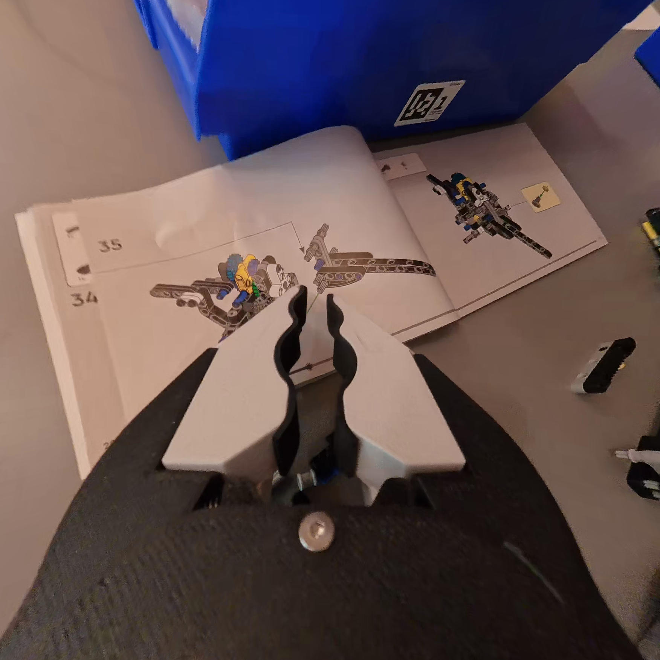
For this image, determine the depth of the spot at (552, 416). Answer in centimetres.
19.4 centimetres
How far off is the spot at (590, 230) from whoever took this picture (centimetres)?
25.1 centimetres
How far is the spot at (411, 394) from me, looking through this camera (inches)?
3.2 inches
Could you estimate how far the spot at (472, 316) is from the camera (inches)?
7.8 inches
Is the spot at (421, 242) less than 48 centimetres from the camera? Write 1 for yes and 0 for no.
1
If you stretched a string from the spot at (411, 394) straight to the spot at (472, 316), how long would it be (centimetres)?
13.9 centimetres
